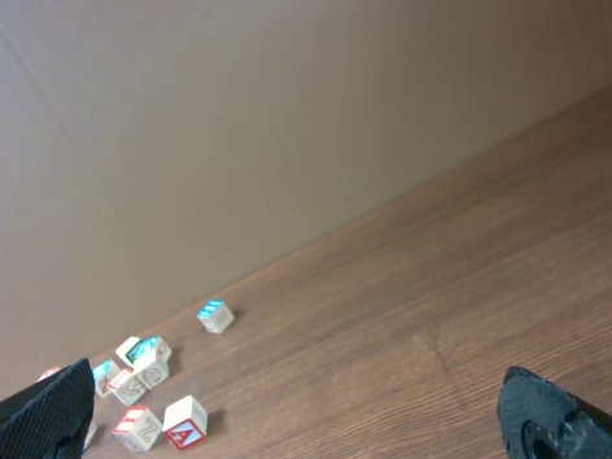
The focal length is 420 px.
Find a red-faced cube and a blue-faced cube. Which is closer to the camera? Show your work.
Red-faced cube: pixel (187, 416), depth ≈ 37.7 cm
Blue-faced cube: pixel (215, 317), depth ≈ 54.0 cm
Compare the depths: 37.7 < 54.0
Answer: red-faced cube
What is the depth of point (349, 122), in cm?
58.3
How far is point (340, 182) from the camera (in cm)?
61.4
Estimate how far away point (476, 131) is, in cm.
60.4
